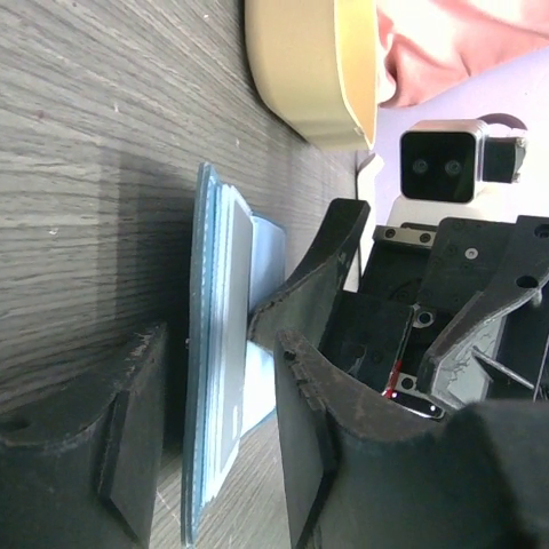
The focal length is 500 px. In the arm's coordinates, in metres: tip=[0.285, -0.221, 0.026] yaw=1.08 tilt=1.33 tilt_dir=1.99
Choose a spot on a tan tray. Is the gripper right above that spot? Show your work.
Tan tray: at (313, 37)
Going straight down, the gripper lands at: (214, 336)
Gap right in the image ~ 0.071 m
Gap up in the image ~ 0.120 m
Image right, in the arm's axes = (cos(yaw), sin(yaw)) = (cos(1.08), sin(1.08)) = (0.471, 0.882)
Image up, in the arm's axes = (-sin(yaw), cos(yaw)) = (-0.882, 0.471)
Move = gap right * image right + gap up * image up = 0.071 * (0.471, 0.882) + 0.120 * (-0.882, 0.471) = (-0.072, 0.119) m
Target = tip + move = (0.285, -0.221) + (-0.072, 0.119) = (0.213, -0.102) m
Length of the move = sqrt((-0.072)**2 + 0.119**2) = 0.139 m
Lined up (within 0.02 m)? 0.139 >= 0.02, so no
